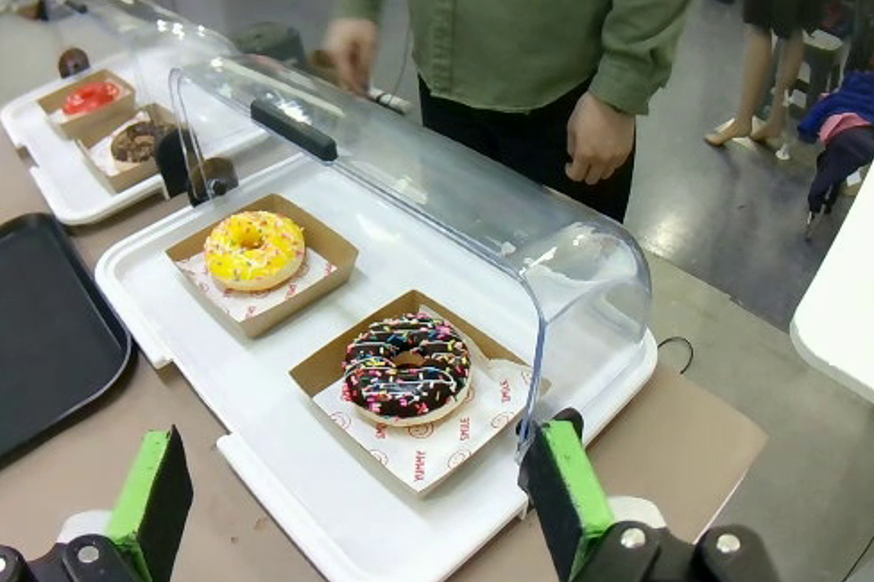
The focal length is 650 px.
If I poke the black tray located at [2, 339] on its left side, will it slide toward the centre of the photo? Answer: Yes
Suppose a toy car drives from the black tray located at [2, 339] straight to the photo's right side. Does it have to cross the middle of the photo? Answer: Yes
